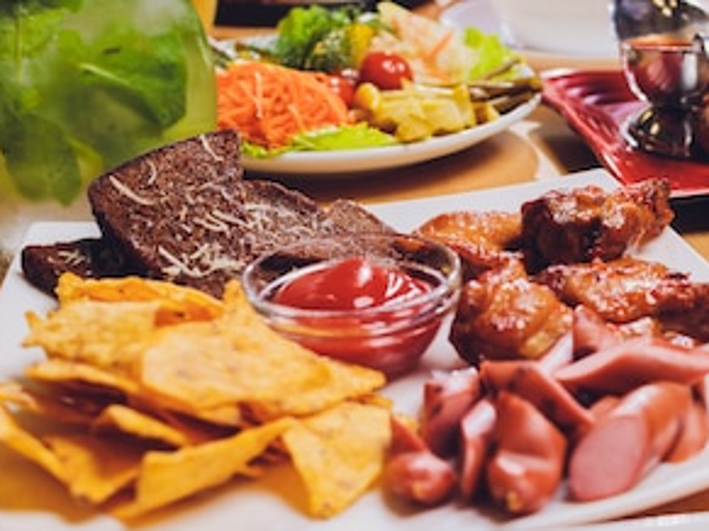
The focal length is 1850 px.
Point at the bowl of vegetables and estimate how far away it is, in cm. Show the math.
Position in the image: (366, 91)
Opposite edges: (218, 98), (539, 81)
Apparent size = sqrt((539 - 218)^2 + (98 - 81)^2) = 321 px
True size: about 17.7 cm
Distance = focal length * true size / apparent size = 1850 * 17.7 / 321 = 102.0 cm
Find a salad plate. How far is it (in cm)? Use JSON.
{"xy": [269, 522], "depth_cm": 68.6}
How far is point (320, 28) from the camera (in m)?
1.092
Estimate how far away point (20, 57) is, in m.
0.825
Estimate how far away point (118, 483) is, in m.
0.680
